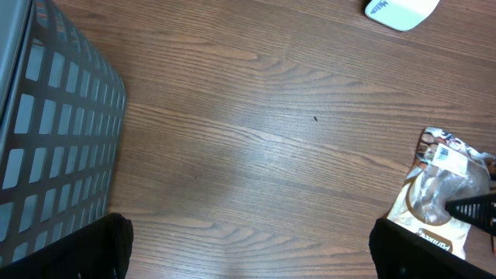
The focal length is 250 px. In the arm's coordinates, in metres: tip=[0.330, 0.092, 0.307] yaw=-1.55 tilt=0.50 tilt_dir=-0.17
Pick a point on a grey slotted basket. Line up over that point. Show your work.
Grey slotted basket: pixel (63, 100)
Going straight down, the gripper lands at: (228, 167)
Gap right in the picture ≈ -0.143 m
Gap up in the picture ≈ 0.069 m
Picture right, in the arm's axes = (cos(yaw), sin(yaw)) = (cos(-1.55), sin(-1.55)) = (0.021, -1.000)
Picture up, in the arm's axes = (-sin(yaw), cos(yaw)) = (1.000, 0.021)
Move = gap right × picture right + gap up × picture up = -0.143 × (0.021, -1.000) + 0.069 × (1.000, 0.021) = (0.066, 0.144) m
Target = tip + move = (0.330, 0.092) + (0.066, 0.144) = (0.396, 0.236) m
Length of the move = √(0.066² + 0.144²) = 0.158 m
Lined up before the move (within 0.02 m)? 0.158 ≥ 0.02, so no
